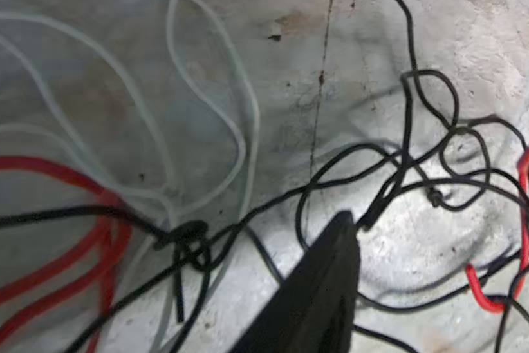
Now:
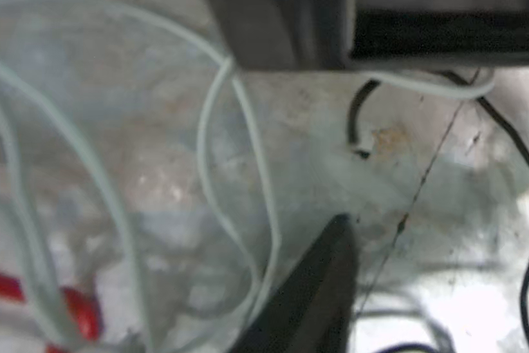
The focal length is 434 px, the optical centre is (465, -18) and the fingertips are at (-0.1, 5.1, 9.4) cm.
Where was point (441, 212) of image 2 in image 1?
[347, 62]
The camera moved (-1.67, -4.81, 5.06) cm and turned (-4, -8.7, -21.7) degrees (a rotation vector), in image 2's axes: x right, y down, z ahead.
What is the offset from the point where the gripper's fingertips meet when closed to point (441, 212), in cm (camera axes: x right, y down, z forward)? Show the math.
Same point in image 1: (347, 62)
Lens distortion: small
Corrected for the turn = (347, 62) rotated by (4, 8.7, 21.7) degrees = (400, -6)
Shift in y = -6 - 212 = -218 px
Pixels from centre = -6 - (-18) = 12 px
Depth = (focal length * move down - pixels from centre * move ahead) / shift = (434 * (-4.81) - 12 * 5.06) / (-218) = (-2087.54 - 60.72) / (-218) = -2148.26 / (-218) = 9.9 cm
Right of the camera: about -0.5 cm
Down from the camera: about 4.9 cm
Offset = (right, down, depth) - fingertips = (-0.5, 4.9, 9.9) - (-0.1, 5.1, 9.4) = (-0.4, -0.2, 0.5) cm
Between the fingers? maybe
